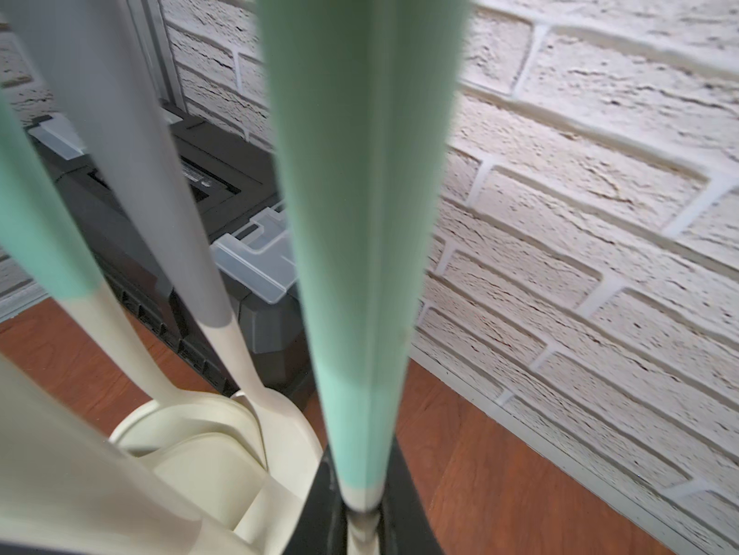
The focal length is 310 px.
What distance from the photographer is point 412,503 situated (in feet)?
0.220

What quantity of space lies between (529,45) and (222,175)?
10.63 inches

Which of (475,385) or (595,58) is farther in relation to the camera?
(475,385)

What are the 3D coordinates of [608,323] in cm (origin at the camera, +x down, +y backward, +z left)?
(3.4, -25.2, -19.1)

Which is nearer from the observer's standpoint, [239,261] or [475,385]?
[239,261]

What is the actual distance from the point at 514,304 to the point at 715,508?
0.252 metres

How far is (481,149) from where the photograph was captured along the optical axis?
23.1 centimetres

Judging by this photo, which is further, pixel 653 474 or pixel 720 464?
pixel 653 474

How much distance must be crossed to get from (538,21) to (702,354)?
24.0 centimetres

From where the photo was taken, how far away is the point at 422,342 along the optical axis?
38.9 cm

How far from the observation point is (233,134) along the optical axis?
1.246 feet

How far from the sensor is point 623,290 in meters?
0.231

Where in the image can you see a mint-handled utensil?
[355,288]

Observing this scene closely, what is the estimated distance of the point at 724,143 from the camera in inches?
6.42

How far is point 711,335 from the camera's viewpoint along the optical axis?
0.216m

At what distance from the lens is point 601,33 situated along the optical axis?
0.165m

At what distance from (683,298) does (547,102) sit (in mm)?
154

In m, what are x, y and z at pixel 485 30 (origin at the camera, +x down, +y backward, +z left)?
(-0.142, -0.191, -0.072)
